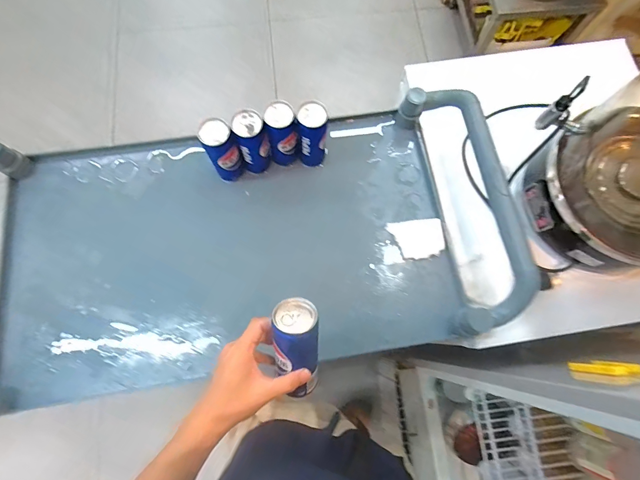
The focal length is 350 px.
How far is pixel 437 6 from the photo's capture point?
1.851 metres

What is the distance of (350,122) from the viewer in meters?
0.764

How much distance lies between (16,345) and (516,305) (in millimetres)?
858

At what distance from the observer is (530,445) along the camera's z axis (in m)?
0.632

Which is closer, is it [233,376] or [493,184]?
[233,376]

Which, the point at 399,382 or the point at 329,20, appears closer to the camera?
the point at 399,382

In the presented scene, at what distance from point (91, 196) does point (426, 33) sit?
182.3cm

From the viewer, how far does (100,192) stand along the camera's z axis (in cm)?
71.8

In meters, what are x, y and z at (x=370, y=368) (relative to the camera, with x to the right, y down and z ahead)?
(0.203, 0.513, 1.411)

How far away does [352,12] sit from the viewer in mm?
1886

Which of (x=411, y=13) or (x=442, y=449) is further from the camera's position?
(x=411, y=13)

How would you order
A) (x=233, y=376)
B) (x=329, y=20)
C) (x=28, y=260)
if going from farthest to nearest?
(x=329, y=20) → (x=28, y=260) → (x=233, y=376)

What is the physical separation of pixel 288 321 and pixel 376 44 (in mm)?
1861

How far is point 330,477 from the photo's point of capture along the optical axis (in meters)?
0.417

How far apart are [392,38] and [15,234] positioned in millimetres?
1859

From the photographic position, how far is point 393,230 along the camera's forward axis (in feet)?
2.288

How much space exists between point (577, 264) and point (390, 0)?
1808mm

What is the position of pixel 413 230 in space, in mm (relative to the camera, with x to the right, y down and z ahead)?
(183, -19, 691)

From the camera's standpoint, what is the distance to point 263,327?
17.94 inches

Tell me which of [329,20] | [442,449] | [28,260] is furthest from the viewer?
[329,20]

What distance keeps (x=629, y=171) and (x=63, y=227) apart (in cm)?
103.8

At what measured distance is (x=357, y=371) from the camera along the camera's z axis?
4.662ft

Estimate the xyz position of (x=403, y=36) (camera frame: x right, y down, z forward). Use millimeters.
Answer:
(439, -1073, 1865)
